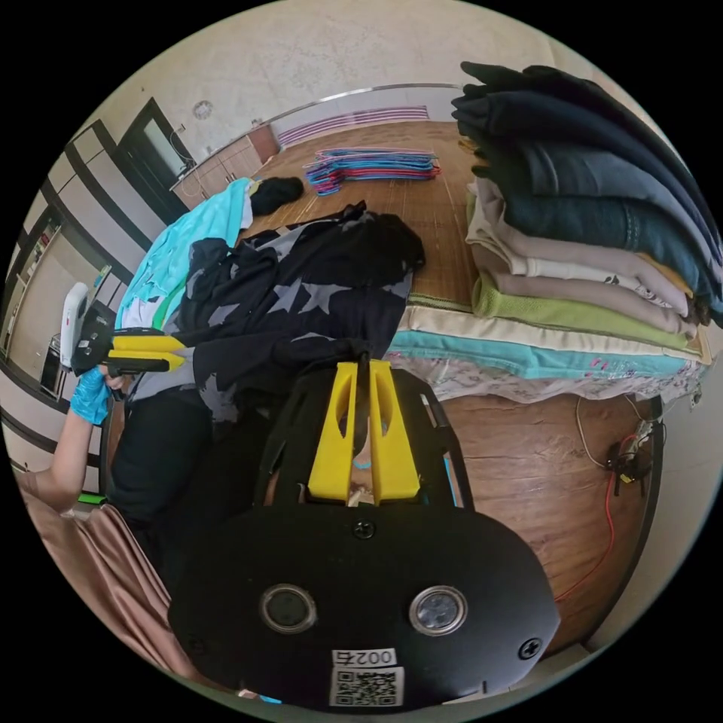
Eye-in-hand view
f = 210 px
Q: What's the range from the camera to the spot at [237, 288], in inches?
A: Looks like 14.5 in.
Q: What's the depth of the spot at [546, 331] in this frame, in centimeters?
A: Roughly 26.2 cm from the viewpoint.
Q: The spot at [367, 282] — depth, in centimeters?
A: The spot at [367, 282] sits about 29.1 cm away.
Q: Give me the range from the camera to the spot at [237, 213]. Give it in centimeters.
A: Approximately 50.7 cm.
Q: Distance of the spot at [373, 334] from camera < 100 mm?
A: no
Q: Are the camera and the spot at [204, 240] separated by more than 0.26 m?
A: yes
